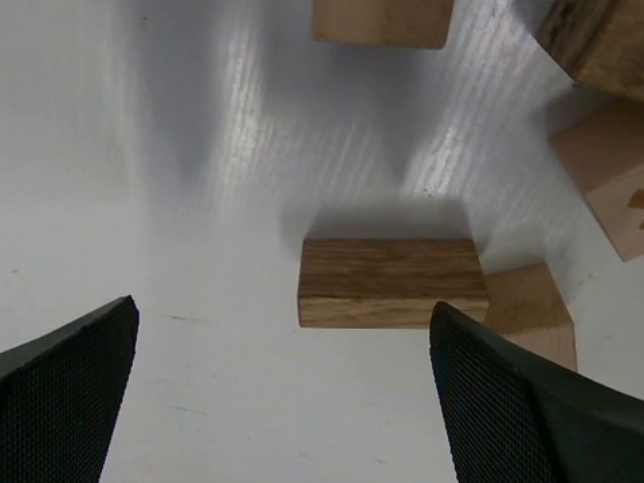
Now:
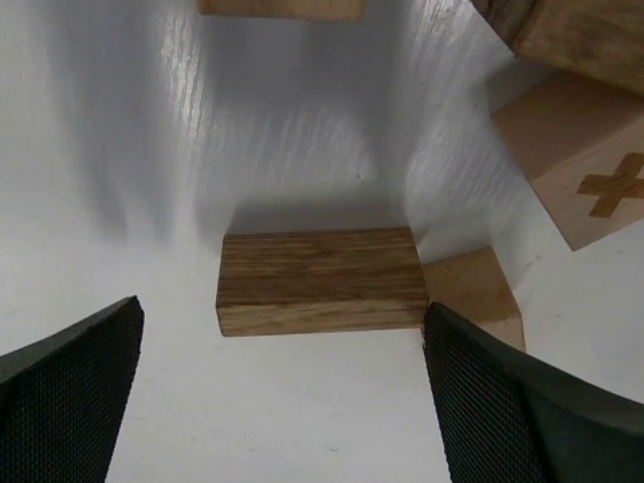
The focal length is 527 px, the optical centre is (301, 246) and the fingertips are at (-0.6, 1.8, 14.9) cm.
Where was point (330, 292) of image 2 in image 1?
[400, 290]
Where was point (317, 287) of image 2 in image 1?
[388, 286]
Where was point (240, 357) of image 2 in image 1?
[306, 357]
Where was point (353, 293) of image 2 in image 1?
[420, 292]
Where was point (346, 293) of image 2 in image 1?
[414, 291]
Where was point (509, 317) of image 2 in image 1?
[561, 325]
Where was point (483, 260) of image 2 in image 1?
[538, 275]
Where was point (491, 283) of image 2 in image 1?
[545, 295]
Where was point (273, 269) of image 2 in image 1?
[348, 268]
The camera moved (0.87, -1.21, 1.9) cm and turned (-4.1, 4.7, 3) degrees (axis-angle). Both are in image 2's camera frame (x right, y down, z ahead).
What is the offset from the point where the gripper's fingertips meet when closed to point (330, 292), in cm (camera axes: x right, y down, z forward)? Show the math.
Match in image 1: (400, 290)
Lens distortion: small
Corrected for the turn = (400, 290) rotated by (4.1, -4.7, -3) degrees = (357, 248)
Parallax in y = 248 - 292 = -44 px
Pixels from centre = 248 - 246 = 2 px
Depth = (focal length * move down - pixels from centre * move ahead) / parallax = (527 * (-1.21) - 2 * 1.9) / (-44) = (-637.67 - 3.8) / (-44) = -641.47 / (-44) = 14.6 cm
Right of the camera = (x - centre x) * depth / focal length = (330 - 301) * 14.6 / 527 = 0.8 cm
Down from the camera = (y - centre y) * depth / focal length = (292 - 246) * 14.6 / 527 = 1.3 cm
Offset = (right, down, depth) - fingertips = (0.8, 1.3, 14.6) - (-0.6, 1.8, 14.9) = (1.4, -0.5, -0.3) cm
Is that point where the fingertips would close? yes
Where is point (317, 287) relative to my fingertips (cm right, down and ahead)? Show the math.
Match in image 1: (388, 286)
Lens distortion: small
Corrected for the turn = (388, 286) rotated by (4.1, -4.7, -3) degrees = (345, 245)
Parallax in y = 245 - 287 = -42 px
Pixels from centre = 245 - 246 = -1 px
Depth = (focal length * move down - pixels from centre * move ahead) / parallax = (527 * (-1.21) - (-1) * 1.9) / (-42) = (-637.67 - (-1.9)) / (-42) = -635.77 / (-42) = 15.1 cm
Right of the camera = (x - centre x) * depth / focal length = (317 - 301) * 15.1 / 527 = 0.5 cm
Down from the camera = (y - centre y) * depth / focal length = (287 - 246) * 15.1 / 527 = 1.2 cm
Offset = (right, down, depth) - fingertips = (0.5, 1.2, 15.1) - (-0.6, 1.8, 14.9) = (1.1, -0.6, 0.2) cm
Is that point where the fingertips would close? maybe
